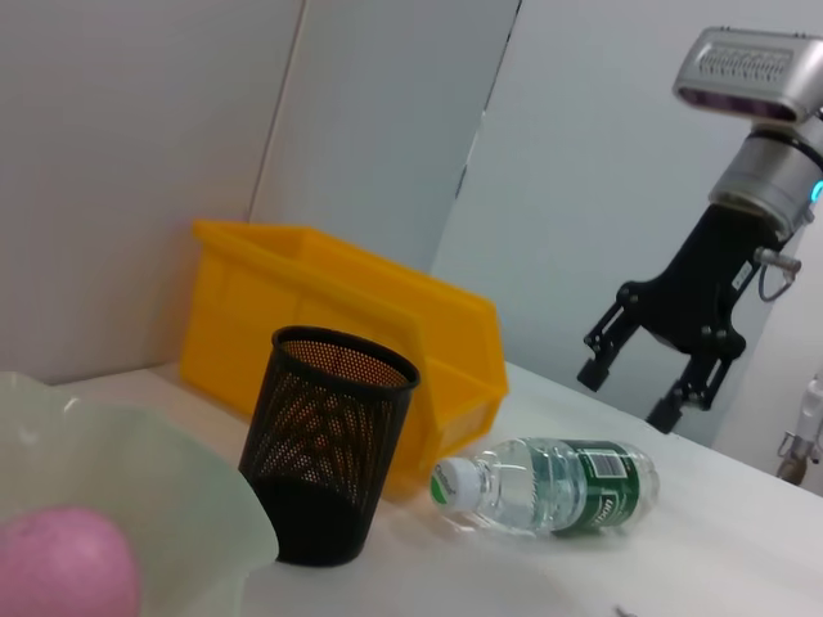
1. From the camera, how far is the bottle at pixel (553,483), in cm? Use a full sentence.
From the viewpoint of this photo, the bottle at pixel (553,483) is 49.9 cm away.
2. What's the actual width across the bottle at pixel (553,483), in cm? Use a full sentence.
Width-wise, the bottle at pixel (553,483) comes in at 6.1 cm.
